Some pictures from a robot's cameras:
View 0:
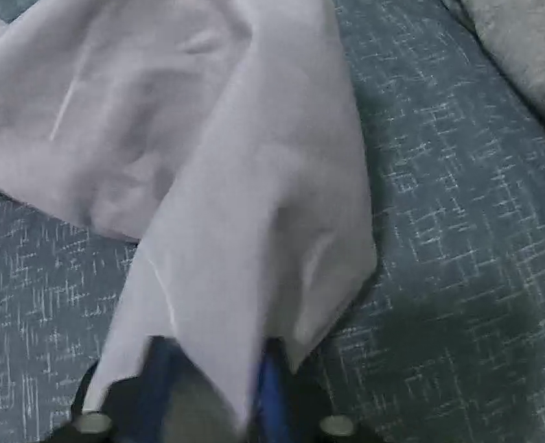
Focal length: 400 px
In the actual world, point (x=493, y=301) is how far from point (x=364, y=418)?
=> Approximately 8.2 cm.
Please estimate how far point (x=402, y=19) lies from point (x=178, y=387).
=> Somewhere around 27.3 cm.
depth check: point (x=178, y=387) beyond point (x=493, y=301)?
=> No.
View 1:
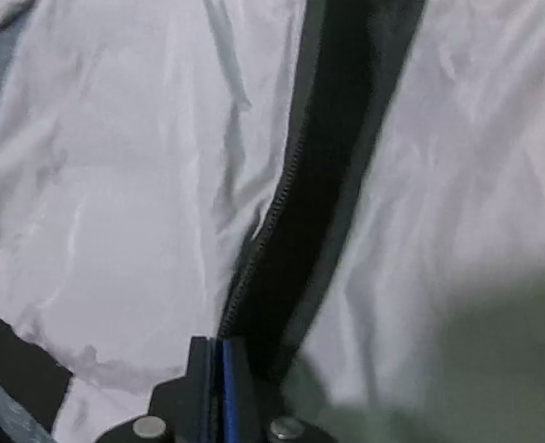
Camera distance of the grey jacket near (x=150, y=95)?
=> Looks like 19.6 cm.
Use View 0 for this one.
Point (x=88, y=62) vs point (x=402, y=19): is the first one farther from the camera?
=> No.
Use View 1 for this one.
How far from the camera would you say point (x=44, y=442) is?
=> I'd say 17.8 cm.
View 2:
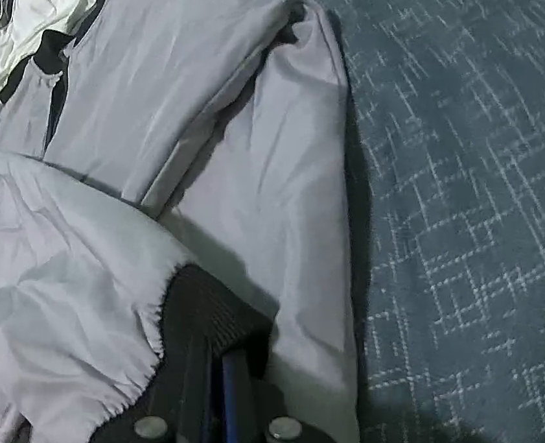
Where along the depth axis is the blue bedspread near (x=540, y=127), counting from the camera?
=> About 10.9 cm from the camera.
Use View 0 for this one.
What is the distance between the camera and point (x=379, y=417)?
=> 14.8 cm, roughly.
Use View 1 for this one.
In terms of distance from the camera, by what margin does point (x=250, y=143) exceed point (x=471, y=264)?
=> Roughly 4.4 cm farther from the camera.
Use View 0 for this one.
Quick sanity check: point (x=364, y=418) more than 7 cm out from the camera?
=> Yes.
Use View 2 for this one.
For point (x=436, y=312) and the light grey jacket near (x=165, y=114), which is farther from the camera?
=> The farther one is the light grey jacket near (x=165, y=114).
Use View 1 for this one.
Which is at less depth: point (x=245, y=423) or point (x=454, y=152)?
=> I'd say point (x=245, y=423).
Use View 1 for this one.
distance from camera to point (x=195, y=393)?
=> The depth is 9.4 cm.
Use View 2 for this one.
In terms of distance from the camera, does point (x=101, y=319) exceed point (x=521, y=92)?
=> Yes.
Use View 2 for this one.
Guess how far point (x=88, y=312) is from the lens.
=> Around 17.6 cm.
